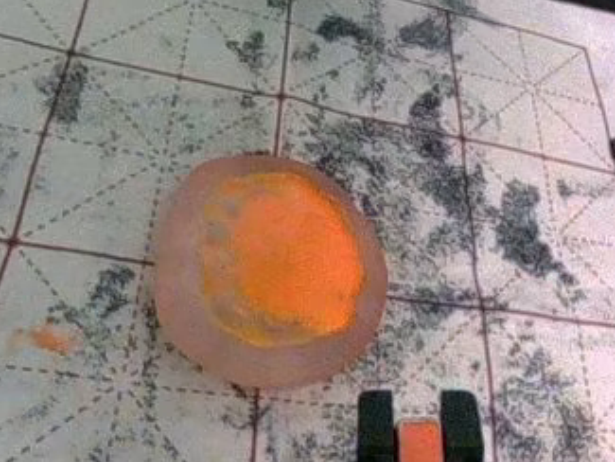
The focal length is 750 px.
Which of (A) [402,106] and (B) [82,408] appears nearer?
(B) [82,408]

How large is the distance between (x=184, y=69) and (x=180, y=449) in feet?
0.588

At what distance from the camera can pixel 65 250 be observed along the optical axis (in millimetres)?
301

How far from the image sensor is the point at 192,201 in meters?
0.313

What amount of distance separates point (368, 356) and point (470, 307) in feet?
0.185

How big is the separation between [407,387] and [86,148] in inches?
6.61

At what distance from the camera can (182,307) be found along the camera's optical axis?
288mm

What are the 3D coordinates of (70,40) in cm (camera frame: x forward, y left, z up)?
(35.3, 10.9, 8.9)

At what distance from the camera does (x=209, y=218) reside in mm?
310

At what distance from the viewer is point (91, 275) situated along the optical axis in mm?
298

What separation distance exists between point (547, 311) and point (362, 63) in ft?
0.530

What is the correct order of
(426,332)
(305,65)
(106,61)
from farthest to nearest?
(305,65) → (106,61) → (426,332)

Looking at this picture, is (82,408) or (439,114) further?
(439,114)

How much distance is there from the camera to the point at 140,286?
30.2 cm

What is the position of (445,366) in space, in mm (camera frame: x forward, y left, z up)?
(317, -59, -57)

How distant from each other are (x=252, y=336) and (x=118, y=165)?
98 mm

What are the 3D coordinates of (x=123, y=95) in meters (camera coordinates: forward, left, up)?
(0.345, 0.083, 0.062)

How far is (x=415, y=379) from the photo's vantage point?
0.311m

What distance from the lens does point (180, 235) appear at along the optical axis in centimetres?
30.4

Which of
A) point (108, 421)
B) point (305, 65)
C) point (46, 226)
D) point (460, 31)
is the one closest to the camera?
point (108, 421)

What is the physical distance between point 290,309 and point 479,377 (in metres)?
0.088

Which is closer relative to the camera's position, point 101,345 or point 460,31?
point 101,345

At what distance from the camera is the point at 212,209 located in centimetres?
31.3
